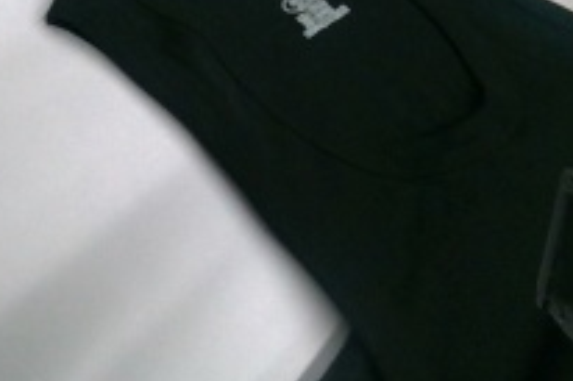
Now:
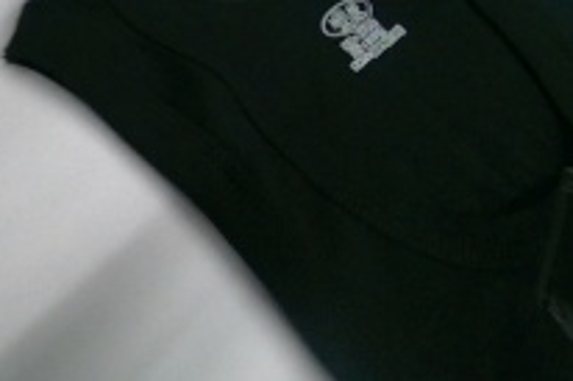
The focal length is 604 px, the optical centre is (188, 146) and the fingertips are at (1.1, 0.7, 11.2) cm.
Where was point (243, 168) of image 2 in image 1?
[220, 102]
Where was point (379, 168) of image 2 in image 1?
[324, 106]
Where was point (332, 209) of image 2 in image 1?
[286, 133]
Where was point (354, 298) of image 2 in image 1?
[301, 196]
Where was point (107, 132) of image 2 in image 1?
[120, 72]
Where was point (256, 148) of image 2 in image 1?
[230, 89]
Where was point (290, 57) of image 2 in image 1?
[257, 26]
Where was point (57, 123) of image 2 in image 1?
[84, 67]
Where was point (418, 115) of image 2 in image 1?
[356, 70]
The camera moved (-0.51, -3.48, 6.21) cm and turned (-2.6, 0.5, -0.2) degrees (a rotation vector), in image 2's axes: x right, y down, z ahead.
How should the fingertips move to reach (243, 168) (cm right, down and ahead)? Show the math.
In image 1: (220, 102)
Lens distortion: small
Without the rotation = (220, 102) rotated by (2.6, -0.5, 0.2) degrees = (215, 74)
Disparity in y = 74 - 168 = -94 px
Pixels from centre = 74 - 146 = -72 px
Depth = (focal length * move down - pixels from centre * move ahead) / disparity = (604 * (-3.48) - (-72) * 6.21) / (-94) = (-2101.92 - (-447.12)) / (-94) = -1654.8 / (-94) = 17.6 cm
Right of the camera = (x - centre x) * depth / focal length = (243 - 188) * 17.6 / 604 = 1.6 cm
Down from the camera = (y - centre y) * depth / focal length = (168 - 146) * 17.6 / 604 = 0.6 cm
Offset = (right, down, depth) - fingertips = (1.6, 0.6, 17.6) - (1.1, 0.7, 11.2) = (0.5, -0.1, 6.4) cm
Between the fingers? no
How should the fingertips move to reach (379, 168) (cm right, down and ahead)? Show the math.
In image 1: (324, 106)
Lens distortion: small
Without the rotation = (324, 106) rotated by (2.6, -0.5, 0.2) degrees = (319, 79)
Disparity in y = 79 - 168 = -89 px
Pixels from centre = 79 - 146 = -67 px
Depth = (focal length * move down - pixels from centre * move ahead) / disparity = (604 * (-3.48) - (-67) * 6.21) / (-89) = (-2101.92 - (-416.07)) / (-89) = -1685.85 / (-89) = 18.9 cm
Right of the camera = (x - centre x) * depth / focal length = (379 - 188) * 18.9 / 604 = 6.0 cm
Down from the camera = (y - centre y) * depth / focal length = (168 - 146) * 18.9 / 604 = 0.7 cm
Offset = (right, down, depth) - fingertips = (6.0, 0.7, 18.9) - (1.1, 0.7, 11.2) = (4.9, 0.0, 7.7) cm
Between the fingers? no
